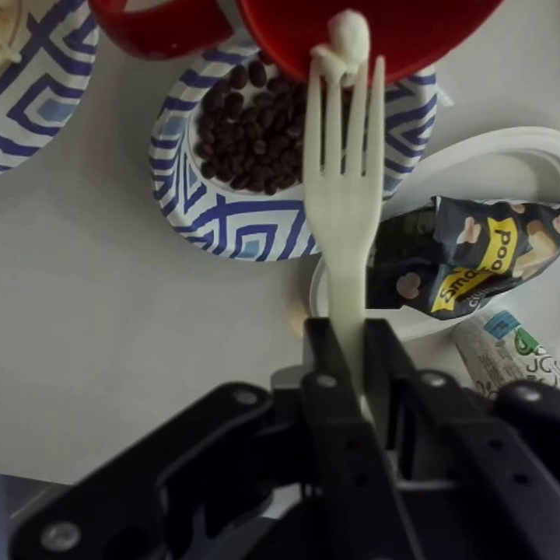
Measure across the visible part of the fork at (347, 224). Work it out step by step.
Real span ≈ 2.0 cm
Opposite edges: (308, 224), (377, 225)
Span in pixels = sqrt((377 - 308)^2 + (225 - 224)^2) = 69 px
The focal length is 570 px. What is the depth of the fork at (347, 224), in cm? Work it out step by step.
Depth = focal length * real span / span in pixels = 570 * 2.0 / 69 = 16.5 cm
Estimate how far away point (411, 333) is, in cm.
52.5
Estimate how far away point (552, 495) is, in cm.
8.3
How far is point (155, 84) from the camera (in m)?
0.273
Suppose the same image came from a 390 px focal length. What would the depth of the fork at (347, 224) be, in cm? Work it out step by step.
Depth = focal length * real span / span in pixels = 390 * 2.0 / 69 = 11.3 cm
